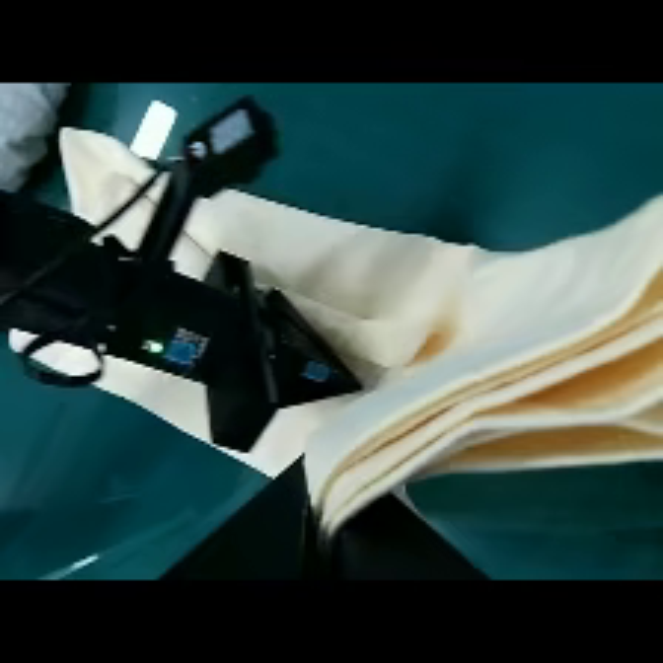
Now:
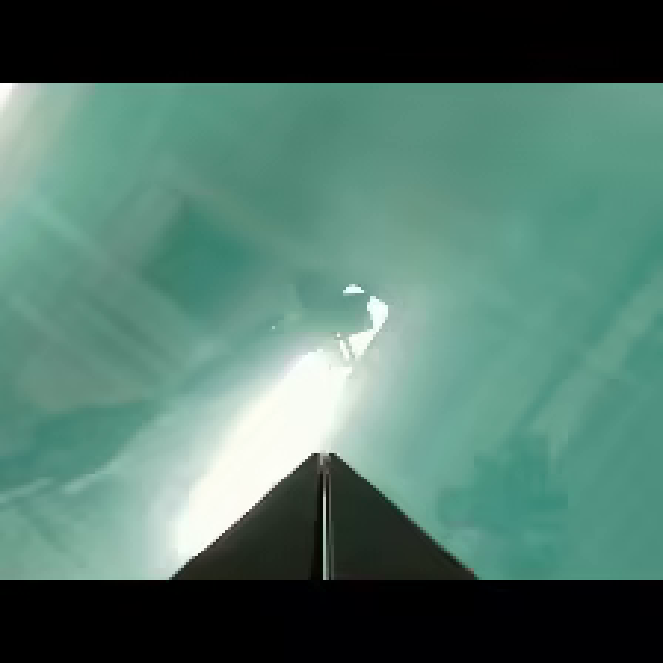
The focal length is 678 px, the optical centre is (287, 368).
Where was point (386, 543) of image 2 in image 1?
on the gripper
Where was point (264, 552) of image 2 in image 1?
on the gripper
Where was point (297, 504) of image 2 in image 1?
on the gripper
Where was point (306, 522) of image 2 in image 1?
on the gripper
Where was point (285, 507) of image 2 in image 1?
on the gripper
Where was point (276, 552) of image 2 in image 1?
on the gripper
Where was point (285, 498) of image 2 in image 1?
on the gripper
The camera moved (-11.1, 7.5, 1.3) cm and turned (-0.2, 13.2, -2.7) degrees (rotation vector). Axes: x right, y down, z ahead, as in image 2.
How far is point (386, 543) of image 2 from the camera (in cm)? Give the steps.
Same point in image 1: it moves with the camera, so can't triangulate
Depth: about 11.5 cm
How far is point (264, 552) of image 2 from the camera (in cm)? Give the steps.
Same point in image 1: it moves with the camera, so can't triangulate
Depth: about 11.3 cm
